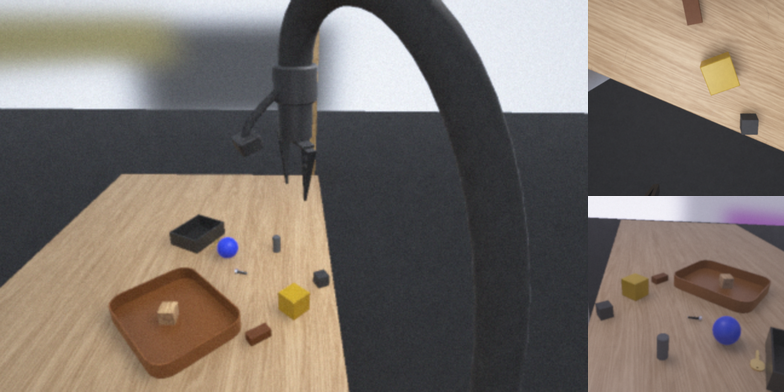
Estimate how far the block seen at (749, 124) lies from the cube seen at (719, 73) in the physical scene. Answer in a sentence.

I get 0.112 meters.

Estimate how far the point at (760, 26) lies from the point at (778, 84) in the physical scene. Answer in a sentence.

I get 0.107 meters.

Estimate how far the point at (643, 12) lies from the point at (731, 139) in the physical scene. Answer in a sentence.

I get 0.889 meters.

